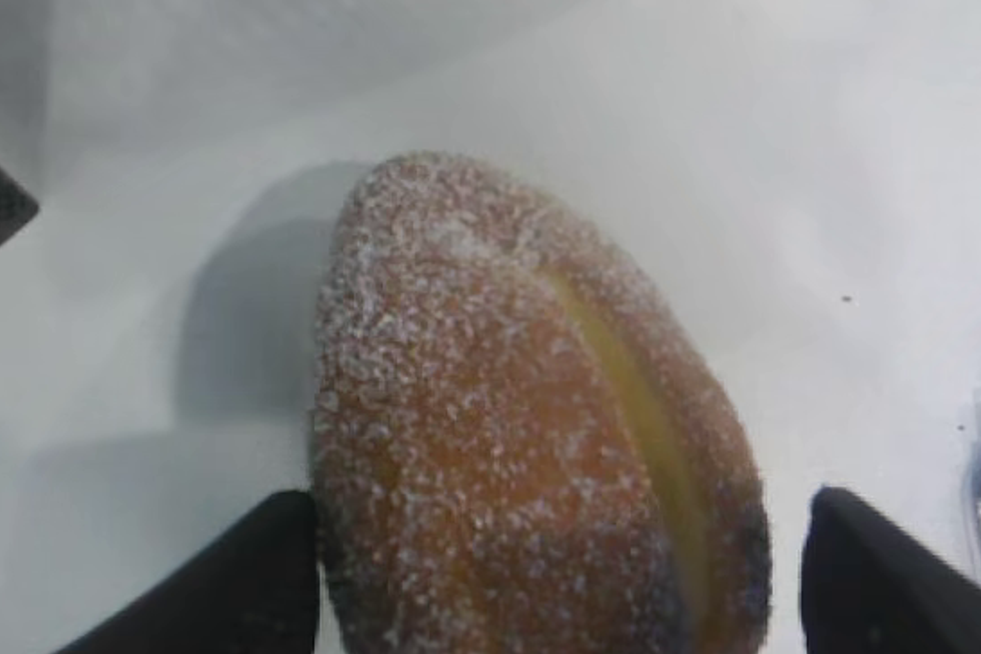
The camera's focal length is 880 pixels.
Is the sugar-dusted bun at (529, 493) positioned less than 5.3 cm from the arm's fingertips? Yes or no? yes
